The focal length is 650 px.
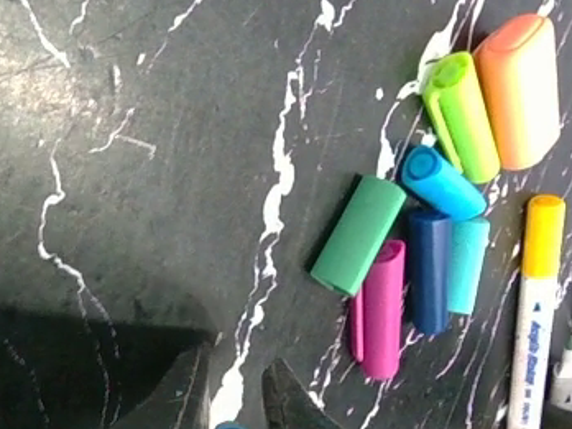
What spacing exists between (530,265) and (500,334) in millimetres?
31

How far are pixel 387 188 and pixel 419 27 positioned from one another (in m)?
0.04

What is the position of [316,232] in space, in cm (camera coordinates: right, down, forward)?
(0.8, 0.5, 16.5)

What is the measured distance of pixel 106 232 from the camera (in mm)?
122

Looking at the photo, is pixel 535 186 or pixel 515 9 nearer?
pixel 515 9

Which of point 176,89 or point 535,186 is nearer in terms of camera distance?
point 176,89

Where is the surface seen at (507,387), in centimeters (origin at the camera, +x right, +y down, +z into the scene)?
(9.6, 7.5, 28.1)

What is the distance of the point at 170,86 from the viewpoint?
125 mm

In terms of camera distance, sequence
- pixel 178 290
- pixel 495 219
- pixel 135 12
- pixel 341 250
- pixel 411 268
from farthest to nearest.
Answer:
pixel 495 219
pixel 411 268
pixel 341 250
pixel 178 290
pixel 135 12

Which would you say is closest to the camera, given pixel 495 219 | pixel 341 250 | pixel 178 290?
pixel 178 290

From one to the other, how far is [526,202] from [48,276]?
0.18 meters

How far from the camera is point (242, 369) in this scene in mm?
158

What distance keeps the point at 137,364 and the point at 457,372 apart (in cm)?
14.7

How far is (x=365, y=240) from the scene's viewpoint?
0.538 feet

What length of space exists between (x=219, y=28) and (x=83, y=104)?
3.3 centimetres

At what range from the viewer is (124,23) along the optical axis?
11.5 cm

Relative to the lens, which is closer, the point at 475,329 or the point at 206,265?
the point at 206,265

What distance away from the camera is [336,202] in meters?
0.17

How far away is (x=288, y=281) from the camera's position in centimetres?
16.2

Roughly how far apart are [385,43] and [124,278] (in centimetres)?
8.7

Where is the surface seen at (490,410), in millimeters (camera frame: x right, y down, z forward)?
(88, 84, 274)

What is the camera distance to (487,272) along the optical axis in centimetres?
23.6

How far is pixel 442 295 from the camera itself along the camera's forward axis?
0.649ft
